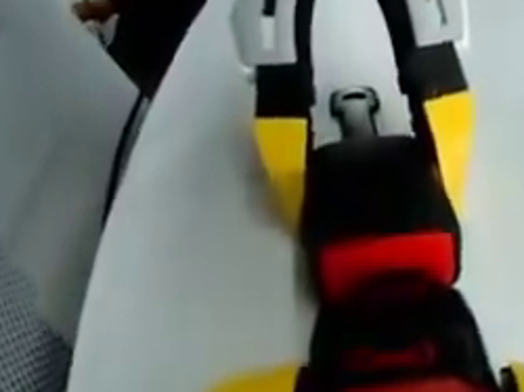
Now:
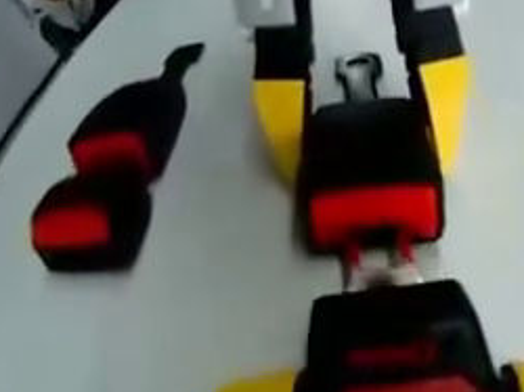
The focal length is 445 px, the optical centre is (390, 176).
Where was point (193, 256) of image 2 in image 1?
out of view
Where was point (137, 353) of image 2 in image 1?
out of view
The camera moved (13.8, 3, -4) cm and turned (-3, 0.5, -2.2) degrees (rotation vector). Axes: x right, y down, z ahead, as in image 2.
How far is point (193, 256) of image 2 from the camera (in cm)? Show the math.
Same point in image 1: out of view, so can't triangulate
Depth ≈ 16.5 cm
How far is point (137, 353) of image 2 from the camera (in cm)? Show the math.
Same point in image 1: out of view, so can't triangulate
Depth ≈ 13.2 cm
